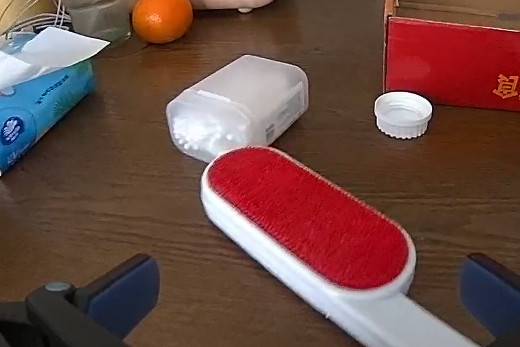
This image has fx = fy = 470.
Answer right or left: where is the white round lid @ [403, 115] relative to the red cardboard box @ [484, 35] in the photo?
left

Does the white round lid have a width smaller than 0.06 metres?
yes

To get to the red cardboard box @ [484, 35], does the white round lid need to travel up or down in the frame?
up

